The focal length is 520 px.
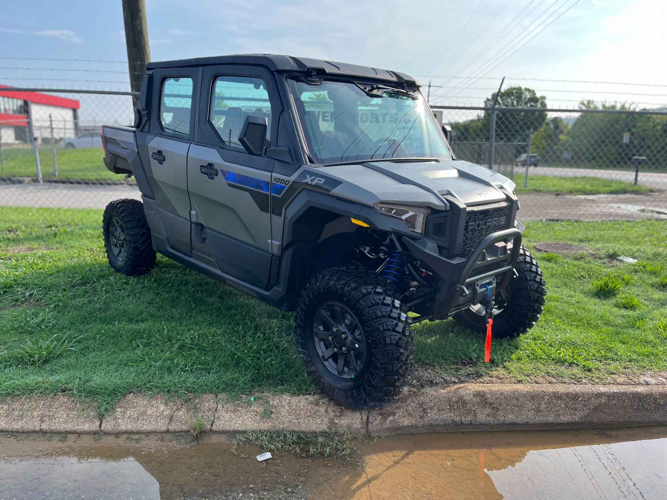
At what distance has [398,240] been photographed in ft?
10.7

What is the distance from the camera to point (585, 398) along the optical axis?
3.55 metres

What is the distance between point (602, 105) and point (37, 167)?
21713mm

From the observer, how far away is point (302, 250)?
12.0 feet

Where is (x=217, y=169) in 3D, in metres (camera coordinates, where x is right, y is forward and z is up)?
(-0.88, 3.93, 0.61)

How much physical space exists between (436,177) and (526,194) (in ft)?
40.8

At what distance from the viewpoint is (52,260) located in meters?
5.97

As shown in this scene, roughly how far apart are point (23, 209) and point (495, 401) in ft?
30.6

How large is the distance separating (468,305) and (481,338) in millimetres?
960

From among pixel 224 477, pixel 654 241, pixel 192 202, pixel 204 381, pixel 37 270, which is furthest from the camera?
pixel 654 241

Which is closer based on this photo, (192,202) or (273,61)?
(273,61)

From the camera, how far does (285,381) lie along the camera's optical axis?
12.0 feet

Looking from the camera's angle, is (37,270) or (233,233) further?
(37,270)

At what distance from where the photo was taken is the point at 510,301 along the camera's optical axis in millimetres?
4184

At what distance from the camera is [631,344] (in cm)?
422

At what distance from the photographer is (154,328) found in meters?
4.29

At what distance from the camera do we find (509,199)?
3.54m

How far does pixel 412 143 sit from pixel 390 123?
0.24 m

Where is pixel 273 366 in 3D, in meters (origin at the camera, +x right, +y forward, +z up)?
(-0.43, 3.78, -0.85)

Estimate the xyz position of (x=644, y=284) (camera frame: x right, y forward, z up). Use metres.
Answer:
(3.38, 5.64, -0.38)

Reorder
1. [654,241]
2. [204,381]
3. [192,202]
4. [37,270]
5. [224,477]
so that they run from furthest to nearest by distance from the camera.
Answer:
1. [654,241]
2. [37,270]
3. [192,202]
4. [204,381]
5. [224,477]

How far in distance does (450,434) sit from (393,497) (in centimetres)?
81

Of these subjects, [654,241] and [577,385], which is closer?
[577,385]
